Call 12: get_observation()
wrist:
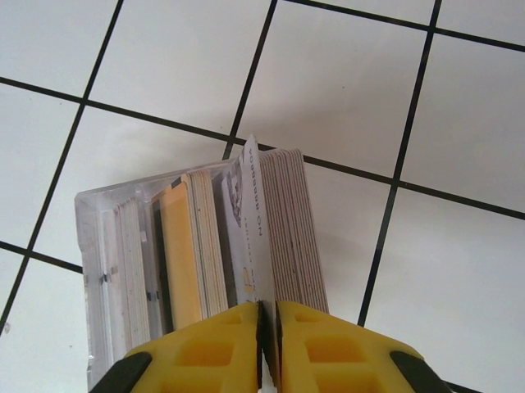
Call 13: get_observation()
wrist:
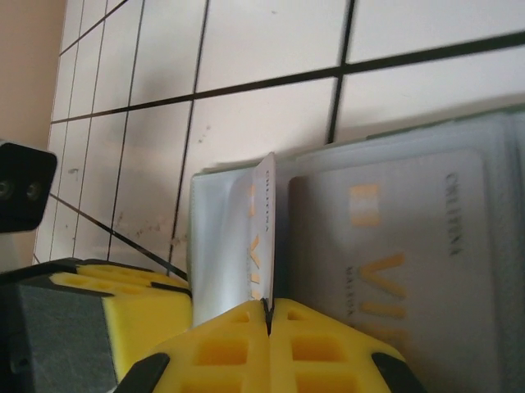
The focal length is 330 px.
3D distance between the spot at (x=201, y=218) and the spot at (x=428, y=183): 109 millimeters
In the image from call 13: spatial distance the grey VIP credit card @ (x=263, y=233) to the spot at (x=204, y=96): 105 millimeters
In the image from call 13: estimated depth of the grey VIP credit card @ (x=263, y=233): 106 millimeters
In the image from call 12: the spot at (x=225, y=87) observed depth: 201 millimeters
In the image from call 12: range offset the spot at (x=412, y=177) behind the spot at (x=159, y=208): 45 millimeters
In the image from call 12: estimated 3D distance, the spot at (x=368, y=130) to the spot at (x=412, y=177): 38 millimeters
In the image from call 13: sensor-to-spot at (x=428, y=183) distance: 87 millimeters
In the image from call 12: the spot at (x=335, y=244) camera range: 185 millimeters
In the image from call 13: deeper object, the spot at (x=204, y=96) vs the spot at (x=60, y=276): The spot at (x=204, y=96)
